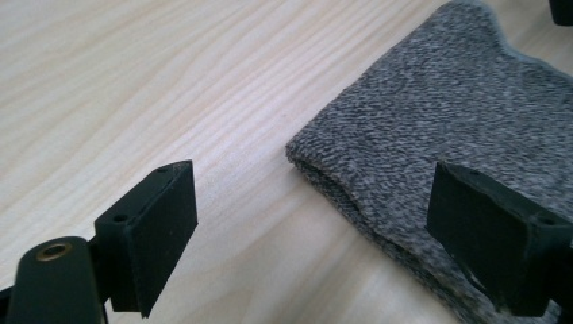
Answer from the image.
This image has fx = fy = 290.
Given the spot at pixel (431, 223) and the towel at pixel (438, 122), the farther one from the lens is the towel at pixel (438, 122).
